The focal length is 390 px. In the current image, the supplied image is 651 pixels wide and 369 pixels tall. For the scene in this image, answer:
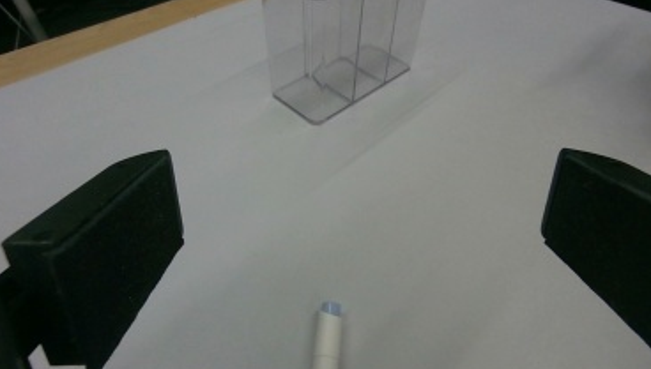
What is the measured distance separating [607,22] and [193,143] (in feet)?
1.563

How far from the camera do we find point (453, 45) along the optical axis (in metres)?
0.399

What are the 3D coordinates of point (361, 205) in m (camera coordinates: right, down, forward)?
(0.025, 0.014, 0.261)

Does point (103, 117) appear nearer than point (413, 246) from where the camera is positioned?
No

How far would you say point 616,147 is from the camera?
0.970 feet

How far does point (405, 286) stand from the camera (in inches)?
8.73

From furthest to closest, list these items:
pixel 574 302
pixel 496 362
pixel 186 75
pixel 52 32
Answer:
pixel 52 32, pixel 186 75, pixel 574 302, pixel 496 362

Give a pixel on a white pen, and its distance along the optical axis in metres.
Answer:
(326, 348), 0.193 metres

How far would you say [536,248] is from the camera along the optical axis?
0.781 feet

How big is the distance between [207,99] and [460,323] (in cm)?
26.6

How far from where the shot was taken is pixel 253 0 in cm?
46.4

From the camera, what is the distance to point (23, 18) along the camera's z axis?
139.8 centimetres

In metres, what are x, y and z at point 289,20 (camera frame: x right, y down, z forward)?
(-0.025, -0.113, 0.262)

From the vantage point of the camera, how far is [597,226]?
76mm

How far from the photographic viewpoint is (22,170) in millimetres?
283

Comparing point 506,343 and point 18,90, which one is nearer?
point 506,343

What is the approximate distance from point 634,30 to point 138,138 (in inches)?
20.66

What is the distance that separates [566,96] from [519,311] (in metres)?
0.227
